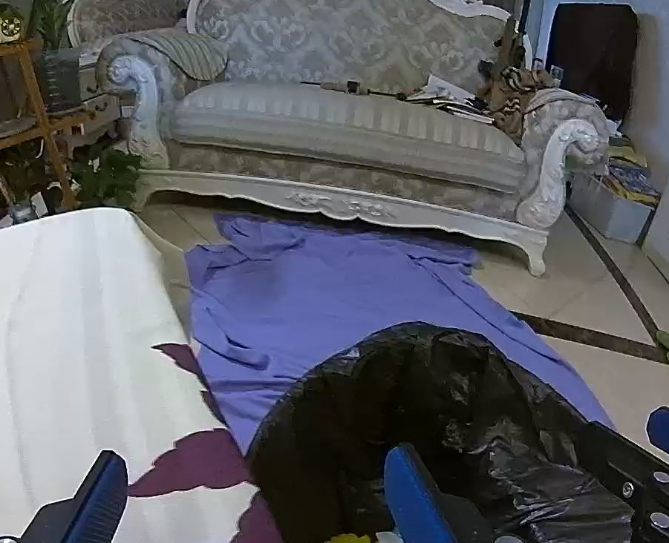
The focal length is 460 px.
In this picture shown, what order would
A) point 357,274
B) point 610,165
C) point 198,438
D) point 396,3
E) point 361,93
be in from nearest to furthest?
point 198,438
point 357,274
point 361,93
point 396,3
point 610,165

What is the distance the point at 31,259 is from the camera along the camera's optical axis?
0.862ft

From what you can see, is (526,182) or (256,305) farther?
(526,182)

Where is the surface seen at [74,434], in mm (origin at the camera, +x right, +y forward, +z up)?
(-105, 156, -65)

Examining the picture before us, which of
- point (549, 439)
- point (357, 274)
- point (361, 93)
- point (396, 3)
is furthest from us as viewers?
point (396, 3)

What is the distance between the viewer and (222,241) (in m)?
1.558

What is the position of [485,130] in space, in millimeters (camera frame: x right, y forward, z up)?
(547, 1521, 510)

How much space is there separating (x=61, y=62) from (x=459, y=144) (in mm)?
1290

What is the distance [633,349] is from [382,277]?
3.279 feet

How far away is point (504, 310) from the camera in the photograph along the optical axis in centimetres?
142.6

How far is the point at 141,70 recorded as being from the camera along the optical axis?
1.430 meters

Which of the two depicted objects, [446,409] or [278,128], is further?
[278,128]

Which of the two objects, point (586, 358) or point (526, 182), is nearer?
point (586, 358)

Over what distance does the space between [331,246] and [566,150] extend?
0.947m

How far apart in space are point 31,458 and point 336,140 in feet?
4.802

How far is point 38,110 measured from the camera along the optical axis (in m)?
1.058

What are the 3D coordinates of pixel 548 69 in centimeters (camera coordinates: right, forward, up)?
(196.9, 350.3, 185.8)

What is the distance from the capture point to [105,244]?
284mm

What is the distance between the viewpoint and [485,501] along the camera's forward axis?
30.9 centimetres

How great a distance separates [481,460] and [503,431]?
29 millimetres

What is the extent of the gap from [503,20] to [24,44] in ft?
6.469

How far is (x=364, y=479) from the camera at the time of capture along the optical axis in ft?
1.189

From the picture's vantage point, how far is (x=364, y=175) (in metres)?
1.589
